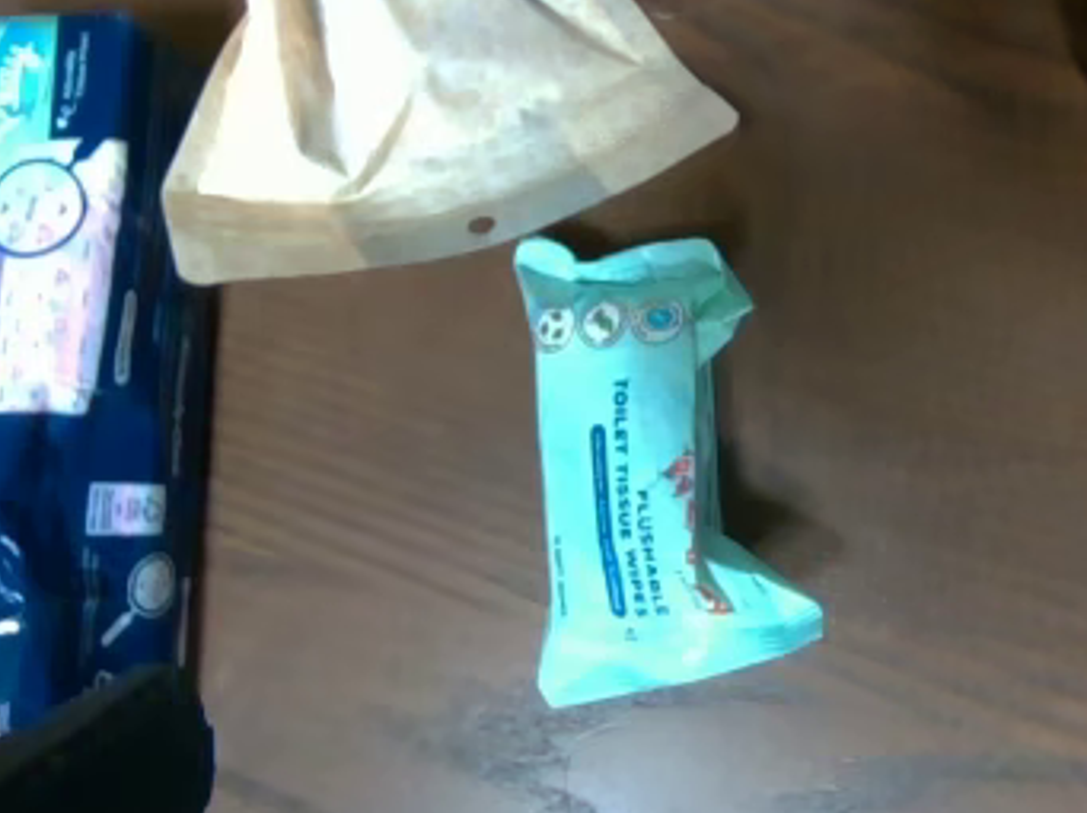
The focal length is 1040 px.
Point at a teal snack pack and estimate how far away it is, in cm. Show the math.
Position in the image: (671, 613)
Edge pixels: (656, 245), (682, 681)
Span in pixels = sqrt((682 - 656)^2 + (681 - 245)^2) = 437 px
Actual span ≈ 11.7 cm
Depth = focal length * actual span / span in pixels = 1040 * 11.7 / 437 = 27.8 cm
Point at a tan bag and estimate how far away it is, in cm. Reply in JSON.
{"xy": [451, 90], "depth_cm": 29.5}
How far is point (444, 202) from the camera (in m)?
0.289
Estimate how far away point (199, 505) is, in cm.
31.8
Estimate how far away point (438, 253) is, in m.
0.274
